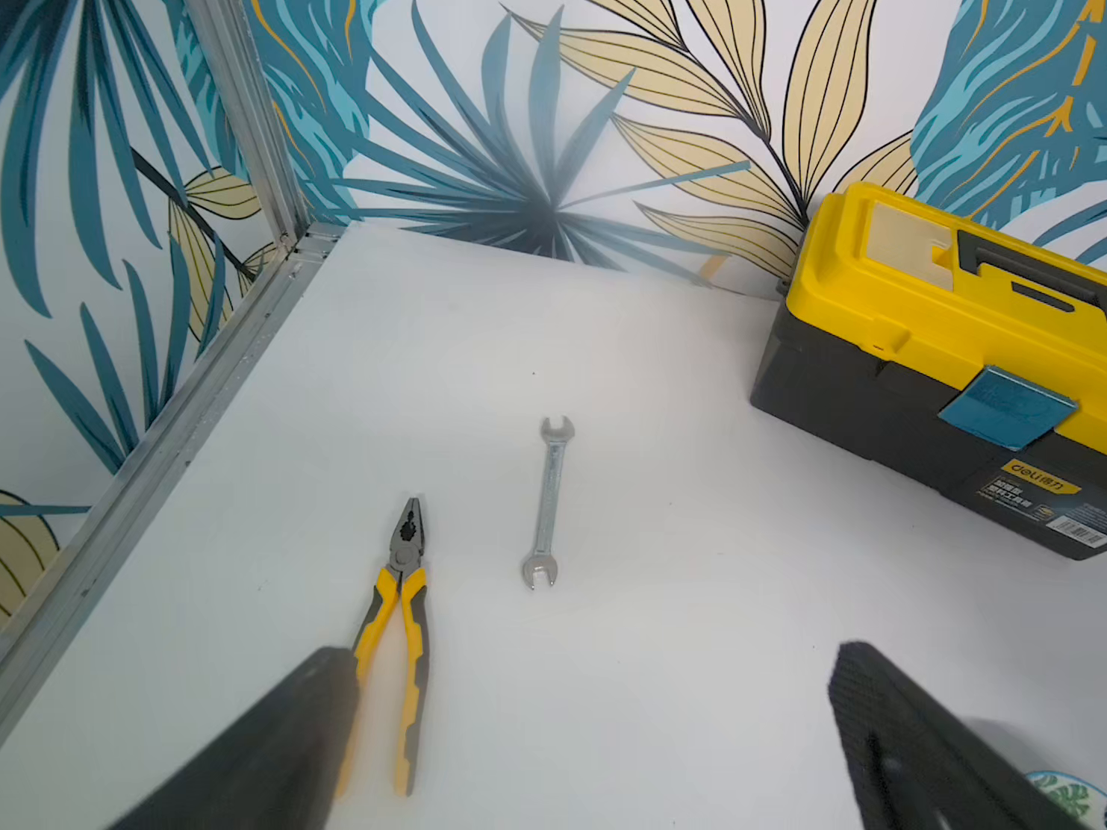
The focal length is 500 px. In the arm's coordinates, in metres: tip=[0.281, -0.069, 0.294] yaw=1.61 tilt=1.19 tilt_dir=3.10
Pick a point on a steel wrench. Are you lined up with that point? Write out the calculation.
Steel wrench: at (554, 436)
Where the gripper would land if it went straight down: (500, 785)
Error right in the image ≈ 0.021 m
Error up in the image ≈ 0.240 m
Image right, in the arm's axes = (cos(yaw), sin(yaw)) = (cos(1.61), sin(1.61)) = (-0.039, 0.999)
Image up, in the arm's axes = (-sin(yaw), cos(yaw)) = (-0.999, -0.039)
Move = error right × image right + error up × image up = 0.021 × (-0.039, 0.999) + 0.240 × (-0.999, -0.039) = (-0.241, 0.012) m
Goal = tip + move = (0.281, -0.069) + (-0.241, 0.012) = (0.040, -0.057) m
Length of the move = √((-0.241)² + 0.012²) = 0.241 m
Lined up (within 0.02 m)? 0.241 ≥ 0.02, so no
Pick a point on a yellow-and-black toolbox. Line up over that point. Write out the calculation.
Yellow-and-black toolbox: at (1087, 408)
Where the gripper would land if it went straight down: (500, 785)
Error right in the image ≈ 0.389 m
Error up in the image ≈ 0.198 m
Image right, in the arm's axes = (cos(yaw), sin(yaw)) = (cos(1.61), sin(1.61)) = (-0.039, 0.999)
Image up, in the arm's axes = (-sin(yaw), cos(yaw)) = (-0.999, -0.039)
Move = error right × image right + error up × image up = 0.389 × (-0.039, 0.999) + 0.198 × (-0.999, -0.039) = (-0.213, 0.381) m
Goal = tip + move = (0.281, -0.069) + (-0.213, 0.381) = (0.068, 0.312) m
Length of the move = √((-0.213)² + 0.381²) = 0.436 m
Lined up before moving (within 0.02 m)? 0.436 ≥ 0.02, so no
